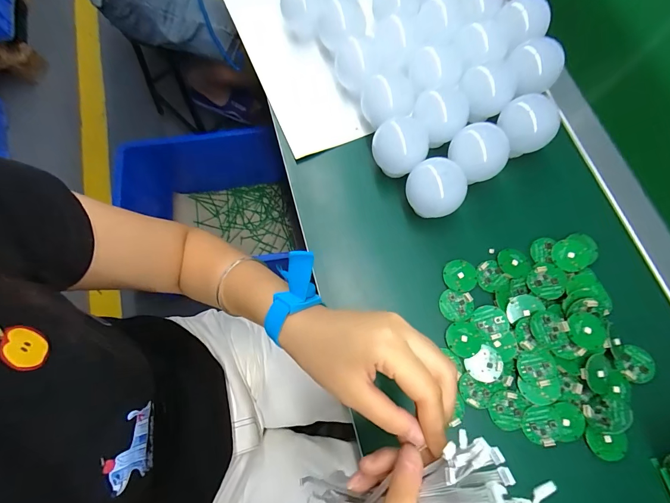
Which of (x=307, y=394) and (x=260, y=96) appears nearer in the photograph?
(x=307, y=394)

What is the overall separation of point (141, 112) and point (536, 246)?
143.6 centimetres

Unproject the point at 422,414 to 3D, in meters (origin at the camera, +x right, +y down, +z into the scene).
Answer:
(0.051, 0.095, 0.193)

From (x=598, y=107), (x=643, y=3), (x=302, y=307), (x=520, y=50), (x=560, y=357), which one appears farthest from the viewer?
(x=598, y=107)

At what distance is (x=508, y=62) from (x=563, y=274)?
0.245m

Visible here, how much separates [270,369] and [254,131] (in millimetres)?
701

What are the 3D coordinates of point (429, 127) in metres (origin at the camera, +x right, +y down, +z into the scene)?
(0.105, -0.138, 0.368)

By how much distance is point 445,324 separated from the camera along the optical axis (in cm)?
34.3

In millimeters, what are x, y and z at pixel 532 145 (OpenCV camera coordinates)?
(219, -117, 366)

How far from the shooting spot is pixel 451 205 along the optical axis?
0.339m

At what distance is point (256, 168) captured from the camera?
108.8 cm

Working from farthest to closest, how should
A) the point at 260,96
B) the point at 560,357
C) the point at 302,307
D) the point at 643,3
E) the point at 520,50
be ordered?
1. the point at 260,96
2. the point at 643,3
3. the point at 520,50
4. the point at 560,357
5. the point at 302,307

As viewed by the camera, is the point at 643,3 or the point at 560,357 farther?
the point at 643,3

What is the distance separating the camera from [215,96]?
3.399 ft

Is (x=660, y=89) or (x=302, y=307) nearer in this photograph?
(x=302, y=307)

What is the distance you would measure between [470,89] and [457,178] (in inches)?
4.69

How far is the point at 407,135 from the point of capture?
1.214 ft

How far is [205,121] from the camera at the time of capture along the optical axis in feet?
3.886

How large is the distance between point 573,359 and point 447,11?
417 millimetres

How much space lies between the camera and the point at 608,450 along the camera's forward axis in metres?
0.297

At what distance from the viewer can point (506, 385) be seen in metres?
0.322

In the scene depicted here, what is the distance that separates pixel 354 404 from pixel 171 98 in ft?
4.127

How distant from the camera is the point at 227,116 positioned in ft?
3.712
